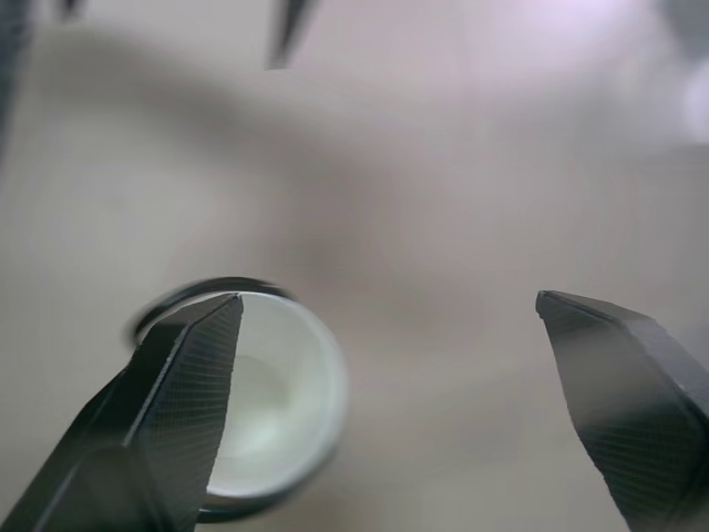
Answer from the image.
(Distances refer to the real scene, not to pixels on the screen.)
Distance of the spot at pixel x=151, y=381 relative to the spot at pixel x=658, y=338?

8.1 centimeters

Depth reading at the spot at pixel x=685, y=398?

6.1 centimeters

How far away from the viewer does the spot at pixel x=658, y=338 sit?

7.2 centimeters

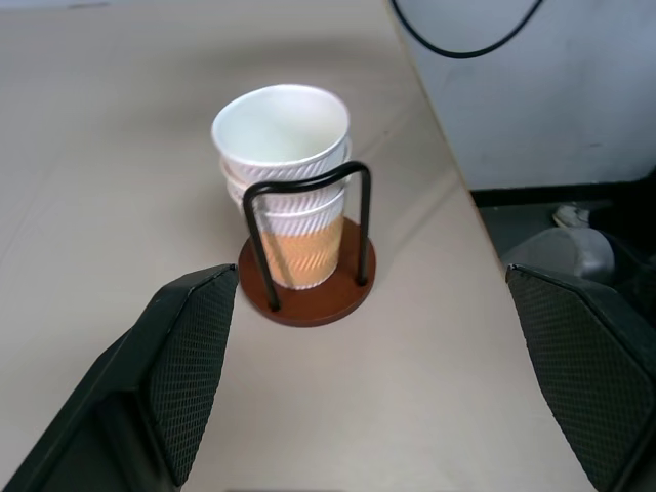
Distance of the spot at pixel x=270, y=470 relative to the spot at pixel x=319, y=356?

7.2 centimeters

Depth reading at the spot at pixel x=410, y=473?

22.2 centimeters

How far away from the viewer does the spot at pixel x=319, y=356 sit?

26.3 centimeters

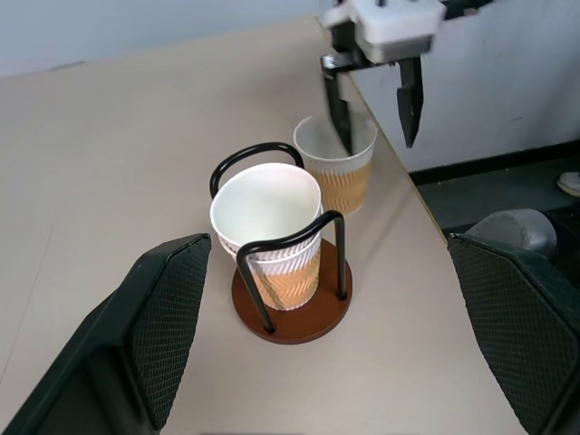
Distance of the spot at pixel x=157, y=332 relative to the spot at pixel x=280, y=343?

22.6 centimeters

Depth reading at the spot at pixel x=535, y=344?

6.7 centimeters

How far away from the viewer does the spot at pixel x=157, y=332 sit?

6.8 centimeters

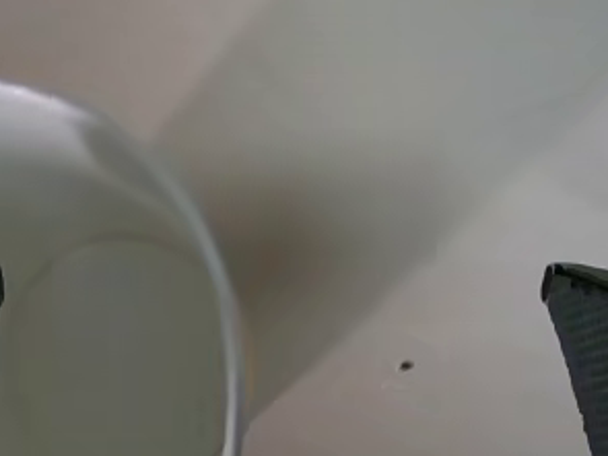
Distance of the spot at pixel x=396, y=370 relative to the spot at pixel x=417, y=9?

7.8 centimeters

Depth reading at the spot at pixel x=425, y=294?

17.5 centimeters

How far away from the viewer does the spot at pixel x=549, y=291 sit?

10.8 centimeters

